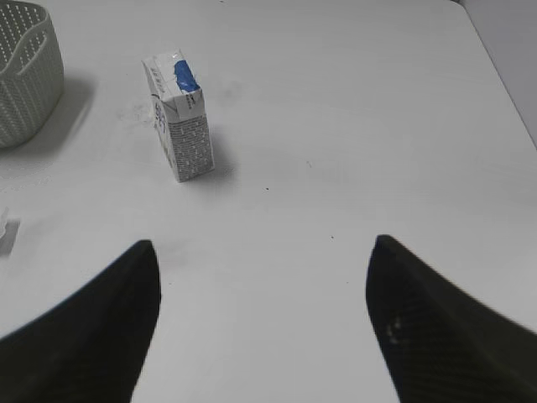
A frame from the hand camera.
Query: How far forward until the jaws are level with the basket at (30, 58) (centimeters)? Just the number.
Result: 33.2
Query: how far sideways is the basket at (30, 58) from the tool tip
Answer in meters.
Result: 0.226 to the left
